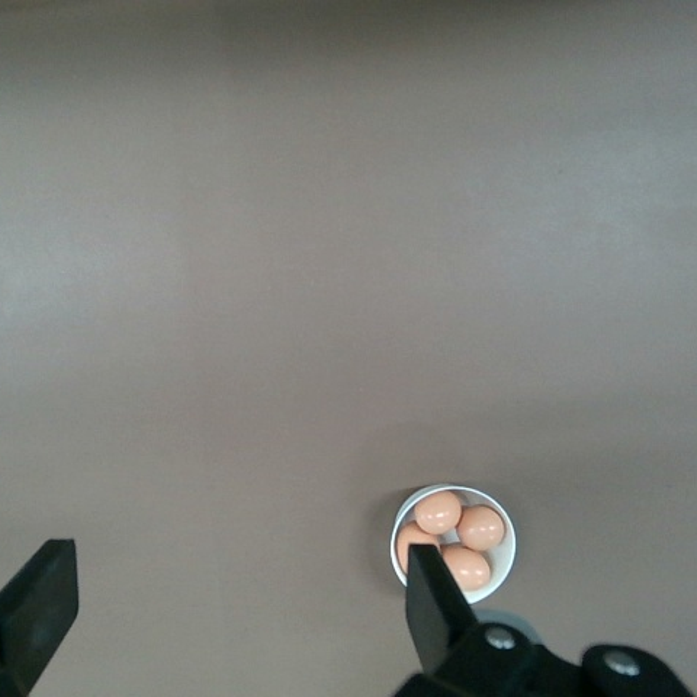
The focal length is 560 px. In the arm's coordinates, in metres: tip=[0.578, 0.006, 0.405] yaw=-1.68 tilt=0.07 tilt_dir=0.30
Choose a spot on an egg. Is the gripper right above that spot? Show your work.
Egg: at (436, 514)
Where the gripper would land: (281, 391)
Gap right in the picture ≈ 0.142 m
Gap up in the picture ≈ -0.111 m
Picture right, in the arm's axes = (cos(yaw), sin(yaw)) = (cos(-1.68), sin(-1.68)) = (-0.109, -0.994)
Picture up, in the arm's axes = (-sin(yaw), cos(yaw)) = (0.994, -0.109)
Move = gap right × picture right + gap up × picture up = 0.142 × (-0.109, -0.994) + (-0.111) × (0.994, -0.109) = (-0.126, -0.129) m
Target = tip + move = (0.578, 0.006) + (-0.126, -0.129) = (0.452, -0.123) m
Distance to move = √((-0.126)² + (-0.129)²) = 0.180 m
Lined up (within 0.02 m)? 0.180 ≥ 0.02, so no
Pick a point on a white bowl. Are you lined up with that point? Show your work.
White bowl: at (501, 558)
Where the gripper would land: (281, 391)
Gap right in the picture ≈ 0.205 m
Gap up in the picture ≈ -0.157 m
Picture right, in the arm's axes = (cos(yaw), sin(yaw)) = (cos(-1.68), sin(-1.68)) = (-0.109, -0.994)
Picture up, in the arm's axes = (-sin(yaw), cos(yaw)) = (0.994, -0.109)
Move = gap right × picture right + gap up × picture up = 0.205 × (-0.109, -0.994) + (-0.157) × (0.994, -0.109) = (-0.178, -0.187) m
Target = tip + move = (0.578, 0.006) + (-0.178, -0.187) = (0.400, -0.181) m
Distance to move = √((-0.178)² + (-0.187)²) = 0.258 m
Lined up (within 0.02 m)? 0.258 ≥ 0.02, so no
